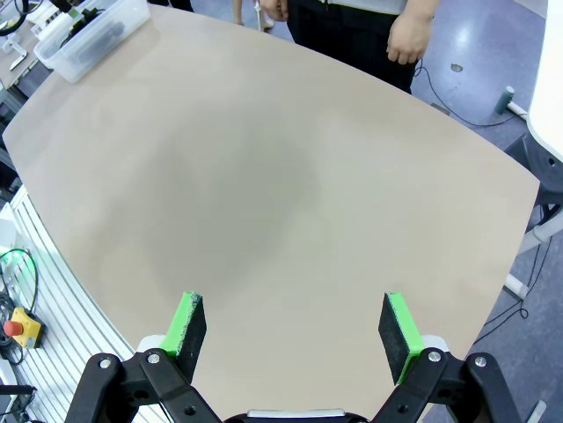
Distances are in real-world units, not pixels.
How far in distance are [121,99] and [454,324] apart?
29.14 inches

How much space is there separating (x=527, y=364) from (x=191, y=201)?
146.3 centimetres

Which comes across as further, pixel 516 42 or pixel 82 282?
pixel 516 42

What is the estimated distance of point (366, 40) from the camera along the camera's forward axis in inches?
25.09

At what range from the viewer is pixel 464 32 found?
1659mm

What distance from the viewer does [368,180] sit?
0.45 metres

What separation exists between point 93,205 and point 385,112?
536mm

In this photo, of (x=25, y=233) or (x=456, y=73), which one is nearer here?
(x=25, y=233)

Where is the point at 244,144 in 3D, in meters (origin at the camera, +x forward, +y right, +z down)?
(0.503, -0.061, -0.120)

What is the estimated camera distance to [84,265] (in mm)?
471

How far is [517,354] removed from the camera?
1012 millimetres

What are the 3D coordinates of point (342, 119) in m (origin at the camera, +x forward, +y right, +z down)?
(0.495, 0.097, -0.160)

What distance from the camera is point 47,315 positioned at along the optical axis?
0.61 m

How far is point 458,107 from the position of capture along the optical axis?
4.779 feet

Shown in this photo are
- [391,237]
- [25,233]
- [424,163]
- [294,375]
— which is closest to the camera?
[294,375]

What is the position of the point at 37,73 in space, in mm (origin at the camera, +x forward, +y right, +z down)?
(2324, -2519, -1485)

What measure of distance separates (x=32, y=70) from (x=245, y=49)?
3.44 meters

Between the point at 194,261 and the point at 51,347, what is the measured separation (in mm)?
515

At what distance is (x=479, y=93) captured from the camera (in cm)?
146.7

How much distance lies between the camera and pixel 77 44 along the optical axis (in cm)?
57.6

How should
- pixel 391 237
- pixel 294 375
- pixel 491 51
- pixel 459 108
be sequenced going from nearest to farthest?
1. pixel 294 375
2. pixel 391 237
3. pixel 459 108
4. pixel 491 51

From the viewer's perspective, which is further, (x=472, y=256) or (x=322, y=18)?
(x=322, y=18)

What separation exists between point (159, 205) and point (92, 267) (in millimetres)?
160
